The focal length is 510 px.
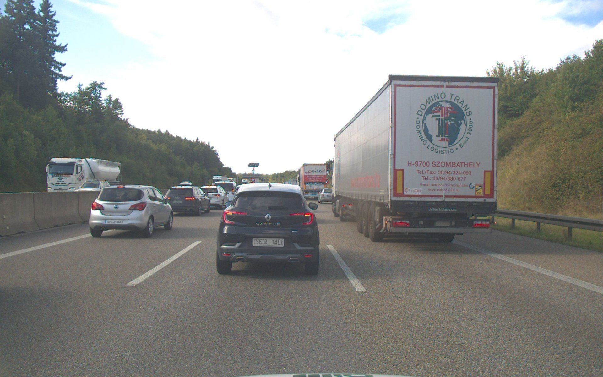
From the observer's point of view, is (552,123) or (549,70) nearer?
(552,123)

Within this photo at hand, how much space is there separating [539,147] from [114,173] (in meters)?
42.1

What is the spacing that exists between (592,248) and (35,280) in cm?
1319

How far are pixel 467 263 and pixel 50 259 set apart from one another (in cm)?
870

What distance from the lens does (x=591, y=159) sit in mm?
22628

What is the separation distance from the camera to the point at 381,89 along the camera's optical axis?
1167 centimetres

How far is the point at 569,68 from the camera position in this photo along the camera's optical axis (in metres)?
36.2

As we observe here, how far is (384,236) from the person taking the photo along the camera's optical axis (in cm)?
1439

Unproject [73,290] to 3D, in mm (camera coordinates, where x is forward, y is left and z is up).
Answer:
(7312, 3357, -1440)

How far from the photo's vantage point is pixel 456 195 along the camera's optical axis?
11811 mm

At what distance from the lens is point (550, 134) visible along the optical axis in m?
34.6

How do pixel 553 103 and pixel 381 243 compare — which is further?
pixel 553 103

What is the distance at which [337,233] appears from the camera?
55.5ft

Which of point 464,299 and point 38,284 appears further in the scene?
point 38,284

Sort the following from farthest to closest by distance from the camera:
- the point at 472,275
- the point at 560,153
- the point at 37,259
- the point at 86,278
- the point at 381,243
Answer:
1. the point at 560,153
2. the point at 381,243
3. the point at 37,259
4. the point at 472,275
5. the point at 86,278

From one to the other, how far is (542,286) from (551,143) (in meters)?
26.8

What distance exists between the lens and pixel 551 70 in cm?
5521

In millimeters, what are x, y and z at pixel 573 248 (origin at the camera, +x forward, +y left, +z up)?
(13428, -7055, -1578)

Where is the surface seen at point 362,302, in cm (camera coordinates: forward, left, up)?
(685, -75, -150)

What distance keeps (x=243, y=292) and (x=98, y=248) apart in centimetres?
623

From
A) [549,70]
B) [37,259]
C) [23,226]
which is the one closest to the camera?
[37,259]

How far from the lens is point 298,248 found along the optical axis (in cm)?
834

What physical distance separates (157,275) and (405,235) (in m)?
9.51
